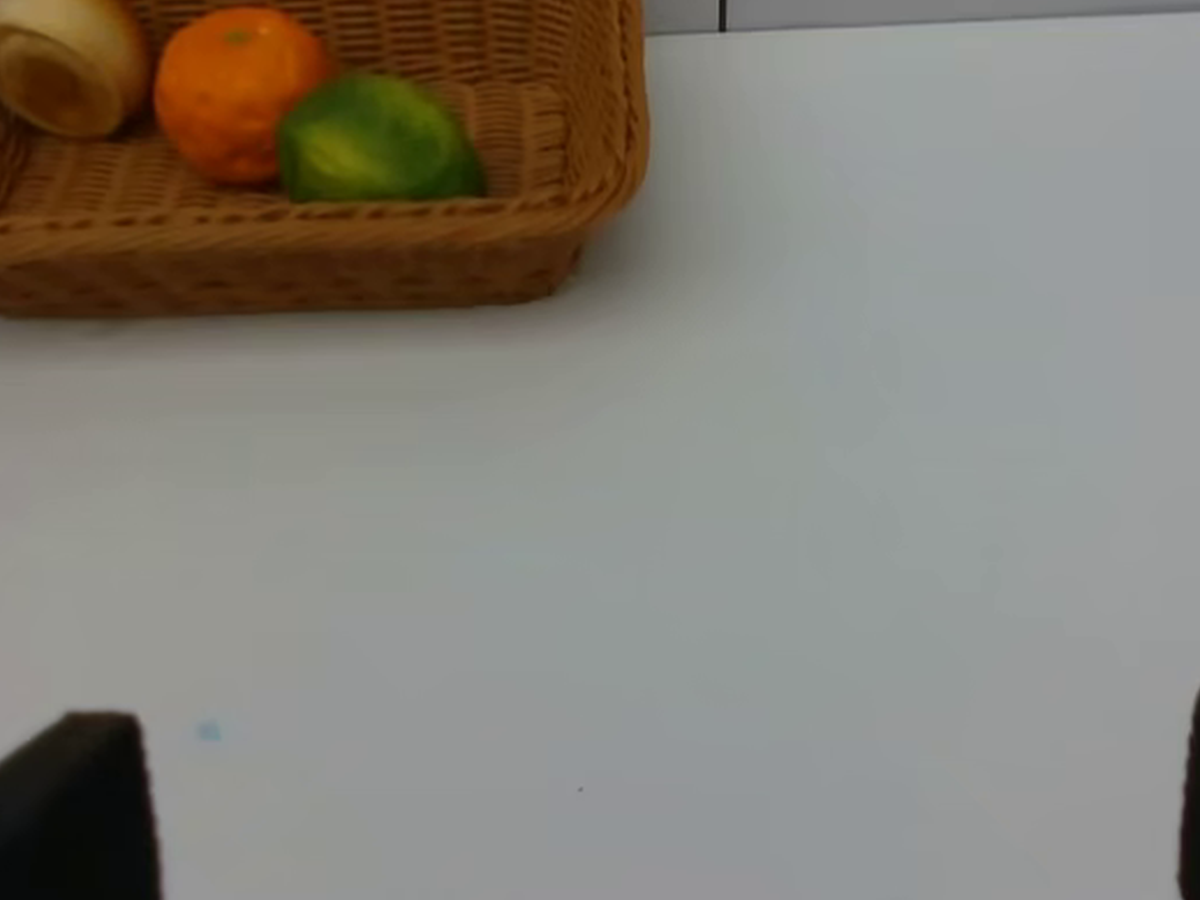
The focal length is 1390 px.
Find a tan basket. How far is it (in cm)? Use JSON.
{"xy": [521, 26], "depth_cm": 62.1}
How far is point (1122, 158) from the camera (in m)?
0.594
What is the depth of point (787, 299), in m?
0.543
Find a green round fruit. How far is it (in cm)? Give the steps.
Position in the image: (373, 135)
Edge pixels: (278, 136), (465, 136)
Apparent size = 465 − 278 = 187 px
True size ≈ 6.9 cm
Distance = focal length × true size / apparent size = 1390 × 6.9 / 187 = 51.3 cm
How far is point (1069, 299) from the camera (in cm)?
53.7
